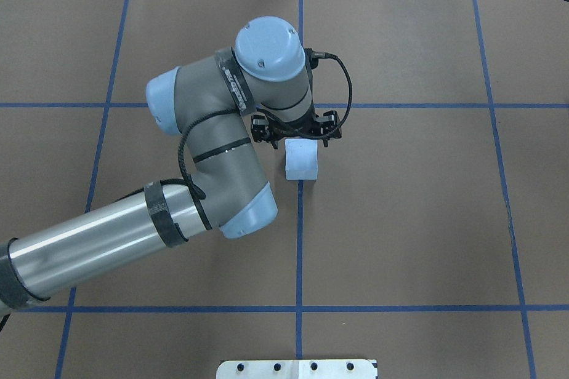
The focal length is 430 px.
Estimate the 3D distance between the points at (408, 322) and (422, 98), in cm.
44.3
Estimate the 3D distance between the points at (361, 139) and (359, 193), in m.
0.11
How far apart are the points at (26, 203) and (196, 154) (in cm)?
51.2
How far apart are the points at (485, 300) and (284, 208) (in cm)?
39.7
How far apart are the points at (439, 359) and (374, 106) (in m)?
0.49
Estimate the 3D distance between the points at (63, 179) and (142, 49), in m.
0.32
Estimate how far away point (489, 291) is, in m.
0.77
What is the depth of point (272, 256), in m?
0.79
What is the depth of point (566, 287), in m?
0.78
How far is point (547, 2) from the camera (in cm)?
99.6
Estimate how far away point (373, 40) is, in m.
0.96
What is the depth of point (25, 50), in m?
0.94
